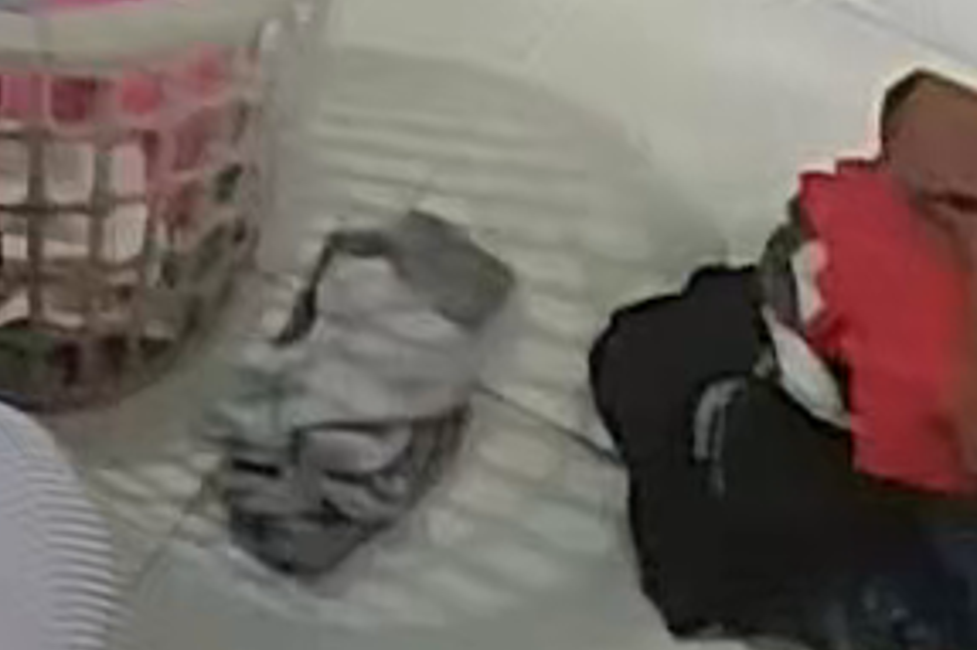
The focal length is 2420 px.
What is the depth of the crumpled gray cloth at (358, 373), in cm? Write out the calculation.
Endpoints: (468, 231), (244, 554)
True size ≈ 21.3 cm
Apparent size = √((468 − 244)² + (554 − 231)²) = 393 px
Depth = focal length × true size ÷ apparent size = 2420 × 21.3 ÷ 393 = 131.2 cm
